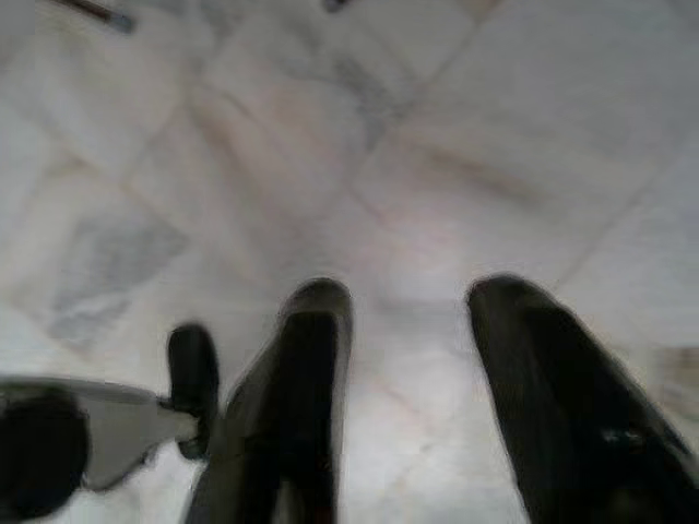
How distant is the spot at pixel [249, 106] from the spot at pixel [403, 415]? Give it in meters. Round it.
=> 0.51
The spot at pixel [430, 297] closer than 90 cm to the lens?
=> yep
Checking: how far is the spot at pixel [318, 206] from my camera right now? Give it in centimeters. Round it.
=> 66
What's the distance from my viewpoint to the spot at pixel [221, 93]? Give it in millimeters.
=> 674
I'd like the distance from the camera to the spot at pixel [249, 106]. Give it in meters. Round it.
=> 0.67
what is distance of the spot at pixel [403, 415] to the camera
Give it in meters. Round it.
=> 0.63
